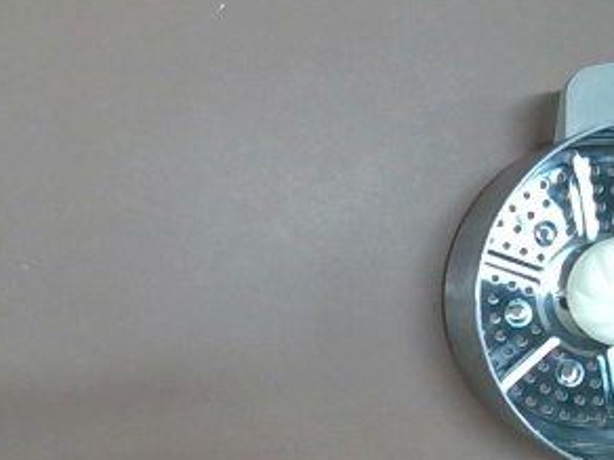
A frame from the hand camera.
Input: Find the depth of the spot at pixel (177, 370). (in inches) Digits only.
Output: 23.0
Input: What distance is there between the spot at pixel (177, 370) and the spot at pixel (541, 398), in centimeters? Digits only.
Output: 27.2
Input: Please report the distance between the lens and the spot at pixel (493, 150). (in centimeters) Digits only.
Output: 61.6
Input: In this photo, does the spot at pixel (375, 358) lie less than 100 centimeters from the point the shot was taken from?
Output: yes
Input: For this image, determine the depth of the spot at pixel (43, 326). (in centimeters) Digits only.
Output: 57.6
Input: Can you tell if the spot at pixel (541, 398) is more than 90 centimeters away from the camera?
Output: no
